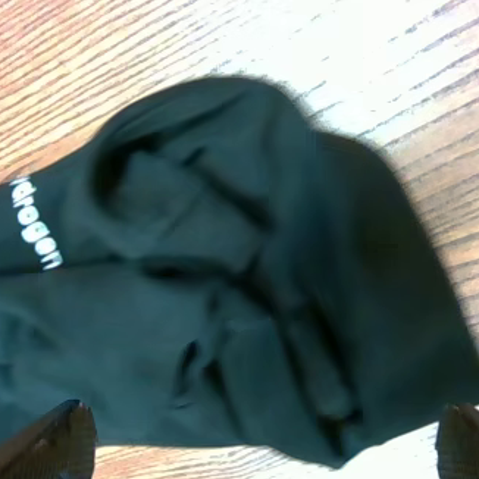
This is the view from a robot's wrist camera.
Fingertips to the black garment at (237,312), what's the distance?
14.1 cm
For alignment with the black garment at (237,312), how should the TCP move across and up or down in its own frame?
left 1.4 cm, down 5.3 cm
